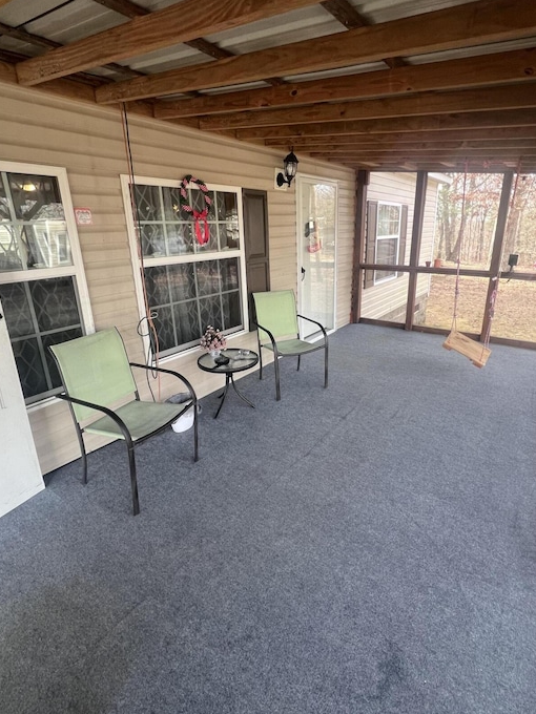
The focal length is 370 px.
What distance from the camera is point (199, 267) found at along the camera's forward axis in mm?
3487

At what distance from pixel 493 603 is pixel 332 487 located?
3.36ft

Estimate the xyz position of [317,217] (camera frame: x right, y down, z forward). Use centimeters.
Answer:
(70, -196, 505)

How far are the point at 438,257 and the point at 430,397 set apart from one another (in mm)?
2915

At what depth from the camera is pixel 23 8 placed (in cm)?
151

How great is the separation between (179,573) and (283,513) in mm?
666

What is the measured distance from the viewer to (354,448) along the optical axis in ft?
9.66

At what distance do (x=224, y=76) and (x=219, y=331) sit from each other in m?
2.25

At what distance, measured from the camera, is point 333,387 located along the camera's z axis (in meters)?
3.99

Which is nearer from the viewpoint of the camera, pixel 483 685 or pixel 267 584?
pixel 483 685

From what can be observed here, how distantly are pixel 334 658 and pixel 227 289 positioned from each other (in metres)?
3.05

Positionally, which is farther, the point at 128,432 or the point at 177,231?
the point at 177,231

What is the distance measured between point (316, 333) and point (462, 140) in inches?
122

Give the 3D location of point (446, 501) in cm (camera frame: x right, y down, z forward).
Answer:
(114, 91, 240)

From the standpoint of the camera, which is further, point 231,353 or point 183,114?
point 231,353

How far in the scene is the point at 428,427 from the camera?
10.5ft

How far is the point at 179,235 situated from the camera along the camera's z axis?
10.6 feet

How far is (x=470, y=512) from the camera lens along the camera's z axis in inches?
90.5

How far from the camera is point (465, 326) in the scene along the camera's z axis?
5.51 meters

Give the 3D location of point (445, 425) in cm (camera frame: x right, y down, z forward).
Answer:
(155, 59, 324)

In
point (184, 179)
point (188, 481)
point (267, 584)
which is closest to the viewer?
point (267, 584)

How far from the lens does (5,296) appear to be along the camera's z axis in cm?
236

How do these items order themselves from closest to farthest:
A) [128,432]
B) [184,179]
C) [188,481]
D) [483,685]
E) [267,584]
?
[483,685] < [267,584] < [128,432] < [188,481] < [184,179]
